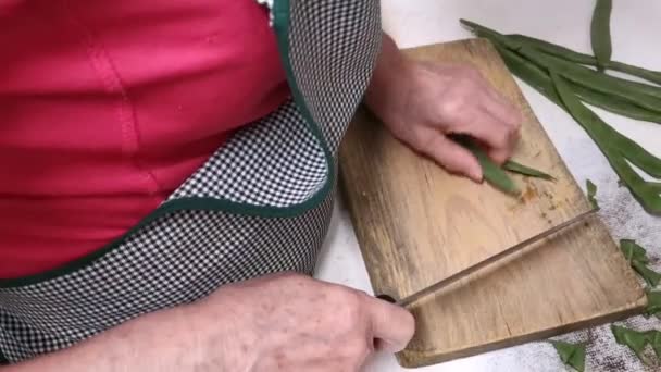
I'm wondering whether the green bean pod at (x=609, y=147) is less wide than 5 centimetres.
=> yes
